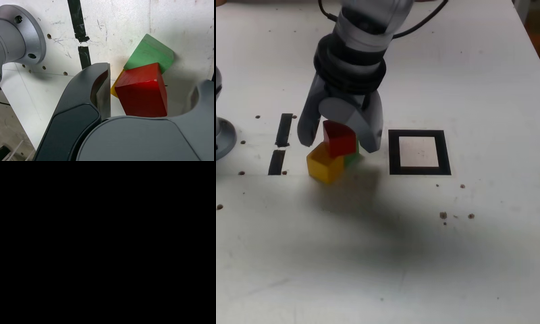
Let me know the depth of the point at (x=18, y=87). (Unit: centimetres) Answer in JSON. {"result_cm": 32.3}
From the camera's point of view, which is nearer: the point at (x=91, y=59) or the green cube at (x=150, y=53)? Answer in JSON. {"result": "green cube at (x=150, y=53)"}
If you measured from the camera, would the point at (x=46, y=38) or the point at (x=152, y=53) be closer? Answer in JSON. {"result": "point at (x=152, y=53)"}
